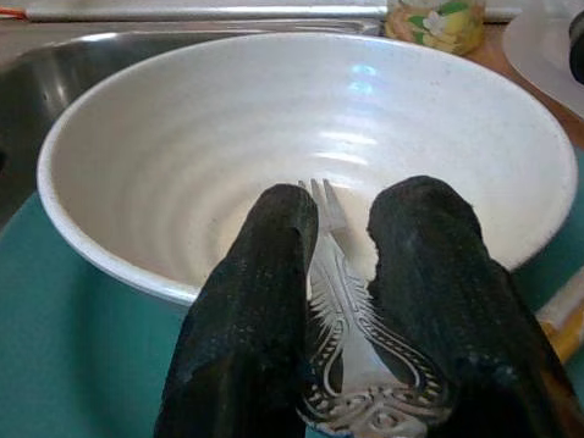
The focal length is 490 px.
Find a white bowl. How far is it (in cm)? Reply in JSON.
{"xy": [154, 167], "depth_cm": 19.9}
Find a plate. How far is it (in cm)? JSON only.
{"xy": [62, 354], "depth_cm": 14.9}
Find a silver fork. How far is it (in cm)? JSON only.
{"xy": [376, 391], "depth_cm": 6.3}
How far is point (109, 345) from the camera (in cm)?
15.7
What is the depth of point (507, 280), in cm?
6.8
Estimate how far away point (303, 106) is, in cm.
22.6
